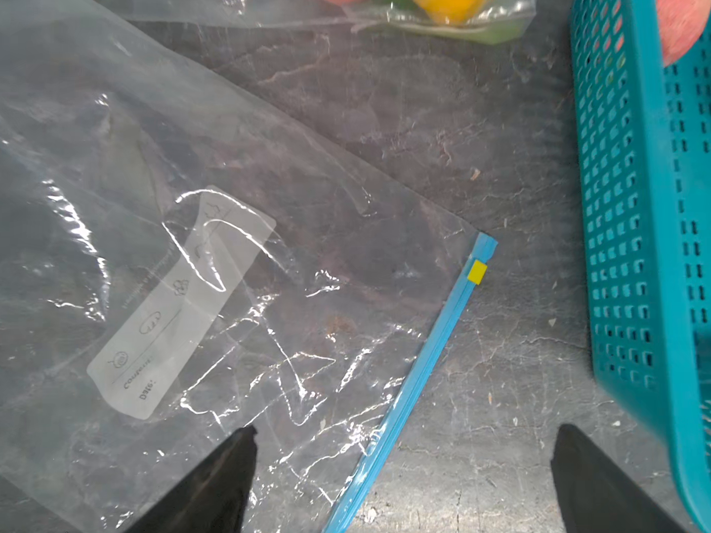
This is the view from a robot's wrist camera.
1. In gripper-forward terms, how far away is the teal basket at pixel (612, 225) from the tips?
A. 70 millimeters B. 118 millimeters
B
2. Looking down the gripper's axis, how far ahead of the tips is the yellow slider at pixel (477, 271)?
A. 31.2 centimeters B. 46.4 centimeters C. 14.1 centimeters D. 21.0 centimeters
C
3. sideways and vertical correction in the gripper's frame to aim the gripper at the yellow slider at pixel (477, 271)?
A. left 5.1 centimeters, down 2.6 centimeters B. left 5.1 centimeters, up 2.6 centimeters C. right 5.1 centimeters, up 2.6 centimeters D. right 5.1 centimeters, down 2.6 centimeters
D
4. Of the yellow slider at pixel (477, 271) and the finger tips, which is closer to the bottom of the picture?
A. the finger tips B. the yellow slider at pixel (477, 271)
A
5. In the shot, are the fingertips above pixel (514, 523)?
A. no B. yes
B
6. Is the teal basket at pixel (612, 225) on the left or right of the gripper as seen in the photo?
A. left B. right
B
